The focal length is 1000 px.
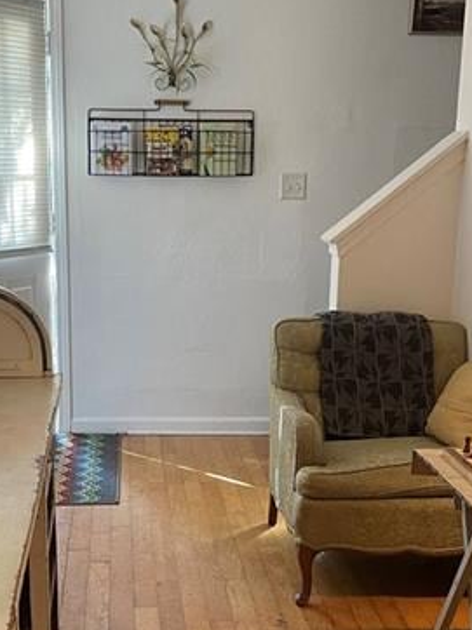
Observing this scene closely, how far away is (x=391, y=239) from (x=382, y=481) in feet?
3.83

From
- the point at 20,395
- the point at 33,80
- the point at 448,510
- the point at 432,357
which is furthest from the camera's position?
the point at 33,80

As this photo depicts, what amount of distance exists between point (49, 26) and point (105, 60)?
292 millimetres

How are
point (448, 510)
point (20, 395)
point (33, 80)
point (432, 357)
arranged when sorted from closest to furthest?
1. point (20, 395)
2. point (448, 510)
3. point (432, 357)
4. point (33, 80)

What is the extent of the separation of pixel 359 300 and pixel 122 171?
1.49 m

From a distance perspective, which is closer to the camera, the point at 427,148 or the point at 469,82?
the point at 469,82

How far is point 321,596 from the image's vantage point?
327 cm

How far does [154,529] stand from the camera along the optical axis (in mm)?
3771

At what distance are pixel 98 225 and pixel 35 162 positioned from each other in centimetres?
42

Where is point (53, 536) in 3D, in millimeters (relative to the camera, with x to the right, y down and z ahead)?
(-524, 636, 2798)

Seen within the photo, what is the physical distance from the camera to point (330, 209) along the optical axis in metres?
4.97

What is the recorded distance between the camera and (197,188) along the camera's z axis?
16.1 feet

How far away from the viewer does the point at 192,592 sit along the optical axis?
3246 millimetres

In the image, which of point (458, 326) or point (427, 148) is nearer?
point (458, 326)

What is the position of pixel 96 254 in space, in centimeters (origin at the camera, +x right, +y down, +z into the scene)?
(-68, -29, 492)

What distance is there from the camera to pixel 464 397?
3.38m

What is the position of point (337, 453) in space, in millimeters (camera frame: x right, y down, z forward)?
(343, 472, 3366)

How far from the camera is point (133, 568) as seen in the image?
11.2 ft

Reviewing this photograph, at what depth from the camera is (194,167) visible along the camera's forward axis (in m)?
4.86

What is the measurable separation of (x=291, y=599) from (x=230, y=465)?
1.40 m

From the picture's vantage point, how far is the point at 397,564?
3549 mm

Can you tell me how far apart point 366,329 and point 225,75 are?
1.72 meters

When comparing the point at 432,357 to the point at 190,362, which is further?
the point at 190,362
